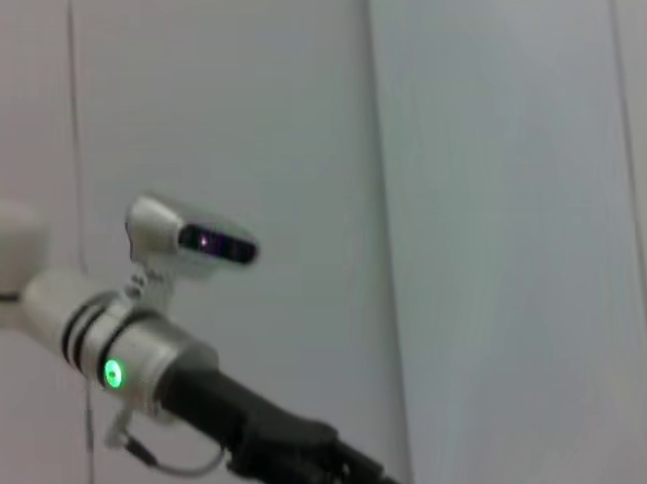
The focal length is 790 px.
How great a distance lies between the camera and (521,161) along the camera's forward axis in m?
0.816

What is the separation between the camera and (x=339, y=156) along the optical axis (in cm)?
97.6

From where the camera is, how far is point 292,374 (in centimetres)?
94.1

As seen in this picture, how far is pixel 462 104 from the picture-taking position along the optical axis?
871mm

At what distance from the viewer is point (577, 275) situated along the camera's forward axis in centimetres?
77.0

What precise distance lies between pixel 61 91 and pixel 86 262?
184 mm

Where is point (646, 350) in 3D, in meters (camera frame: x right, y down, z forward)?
(0.296, 0.100, 0.717)

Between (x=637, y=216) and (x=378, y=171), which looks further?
(x=378, y=171)

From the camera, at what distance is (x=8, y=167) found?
83.9 centimetres

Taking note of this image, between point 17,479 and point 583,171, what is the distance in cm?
65.5

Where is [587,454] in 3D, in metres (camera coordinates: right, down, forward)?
(0.257, 0.207, 0.762)

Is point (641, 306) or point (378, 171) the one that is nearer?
point (641, 306)

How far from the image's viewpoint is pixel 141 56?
0.894 metres

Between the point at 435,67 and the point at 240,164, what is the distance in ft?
0.831

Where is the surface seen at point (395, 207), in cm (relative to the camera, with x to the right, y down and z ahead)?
(8.8, -4.2, 95.9)

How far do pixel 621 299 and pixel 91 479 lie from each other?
571 mm

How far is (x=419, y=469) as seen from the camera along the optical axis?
0.931 metres

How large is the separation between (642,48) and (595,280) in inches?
8.66

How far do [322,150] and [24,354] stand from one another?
0.408 m

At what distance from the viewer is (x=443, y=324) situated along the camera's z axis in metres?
0.901
